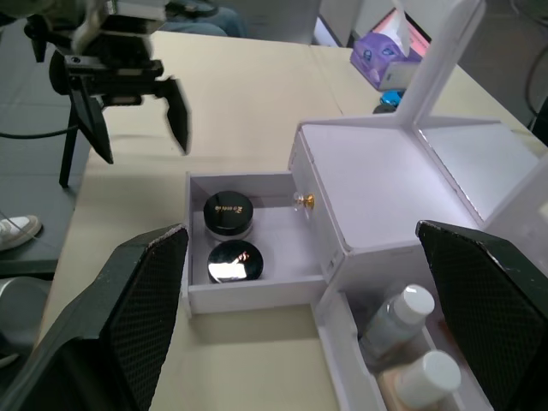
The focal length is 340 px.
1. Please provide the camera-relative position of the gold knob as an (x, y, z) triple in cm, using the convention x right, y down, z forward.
[2.7, 0.0, 31.0]
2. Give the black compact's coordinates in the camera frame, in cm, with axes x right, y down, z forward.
[-3.8, 5.6, 31.3]
